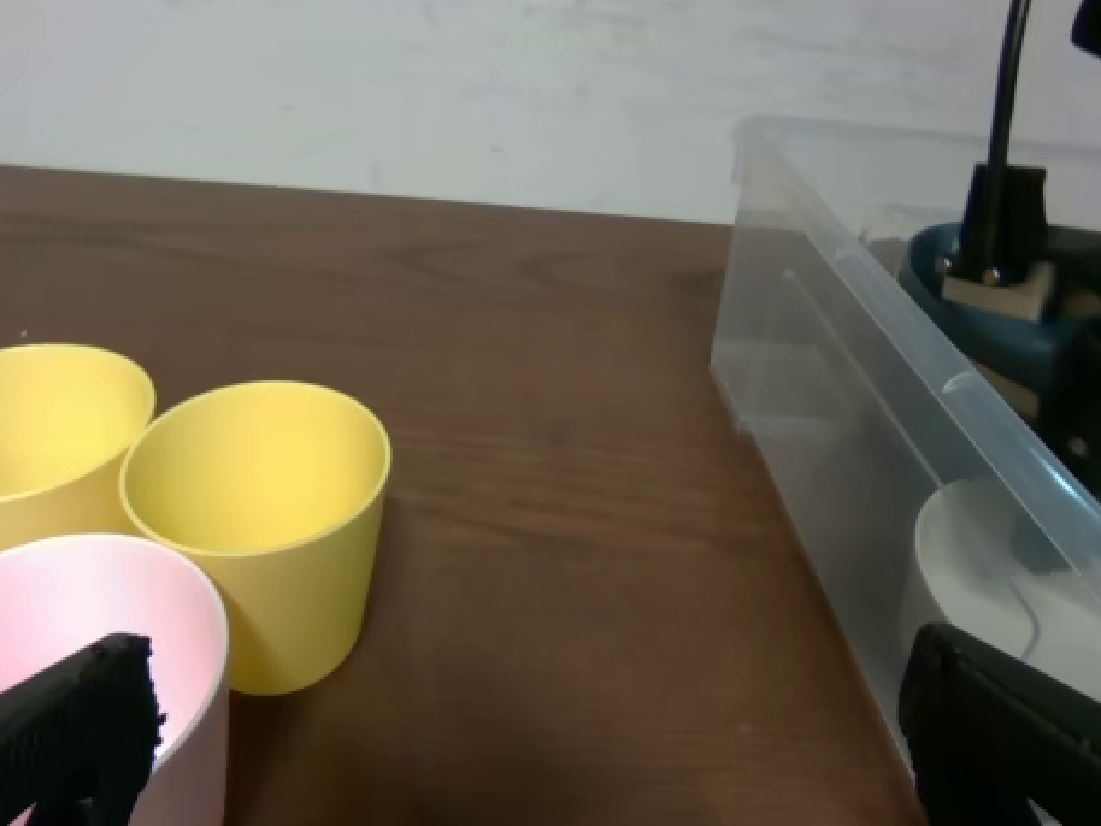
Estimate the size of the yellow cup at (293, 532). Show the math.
True span ≈ 9.5 cm
Edge pixels: (209, 392), (355, 636)
Span in pixels = √((355 - 209)² + (636 - 392)²) = 284 px
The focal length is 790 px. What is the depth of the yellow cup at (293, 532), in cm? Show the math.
Depth = focal length · true span / span in pixels = 790 · 9.5 / 284 = 26.4 cm
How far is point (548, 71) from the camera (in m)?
0.551
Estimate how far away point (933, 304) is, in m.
0.333
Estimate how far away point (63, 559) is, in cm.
20.2
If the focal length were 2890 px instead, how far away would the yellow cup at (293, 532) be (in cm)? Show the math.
Depth = focal length · true span / span in pixels = 2890 · 9.5 / 284 = 96.7 cm
